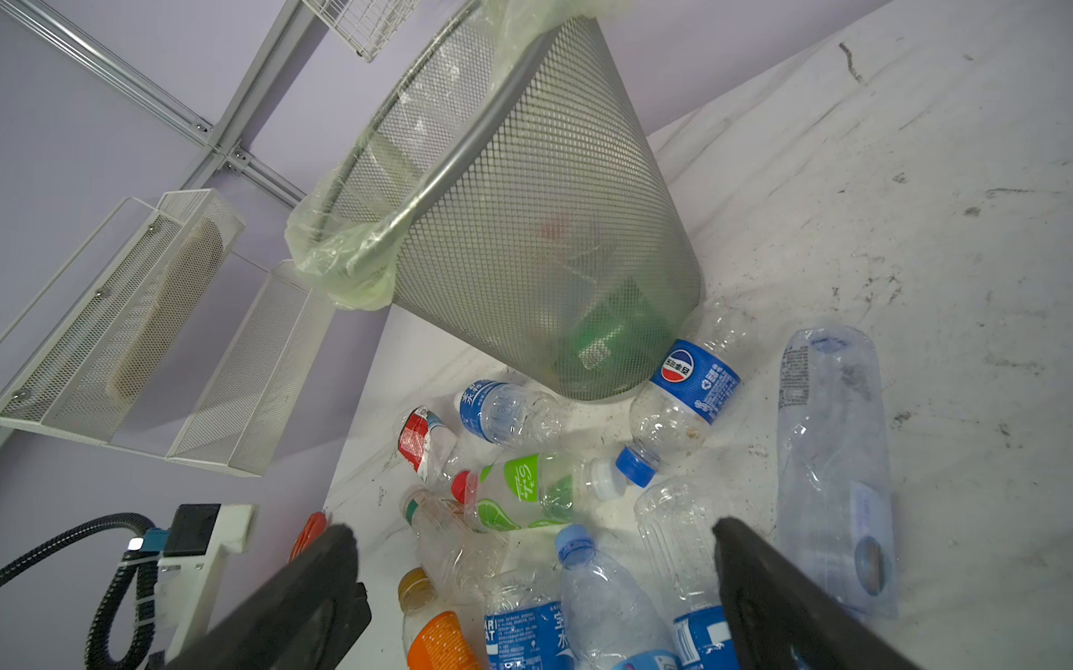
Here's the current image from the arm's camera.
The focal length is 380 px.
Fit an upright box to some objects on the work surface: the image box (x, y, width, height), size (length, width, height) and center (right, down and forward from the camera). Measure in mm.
1. clear plastic bottle: [616, 303, 139, 184]; [150, 46, 58]; [128, 52, 313] mm
2. clear plastic bottle: [452, 453, 176, 79]; [173, 51, 59]; [5, 143, 363] mm

